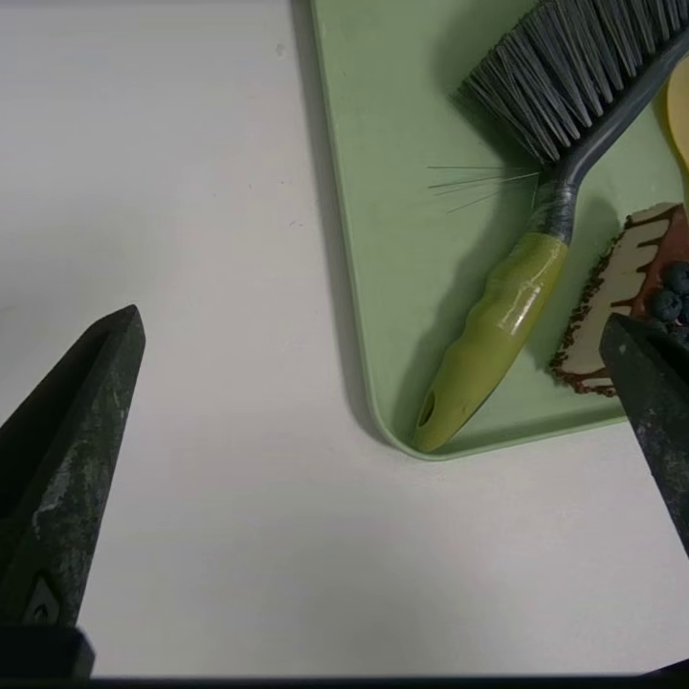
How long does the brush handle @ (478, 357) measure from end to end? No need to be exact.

Around 144 millimeters.

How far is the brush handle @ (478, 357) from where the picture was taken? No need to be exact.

Around 279 millimeters.

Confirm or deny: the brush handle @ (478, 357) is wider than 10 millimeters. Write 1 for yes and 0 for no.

1

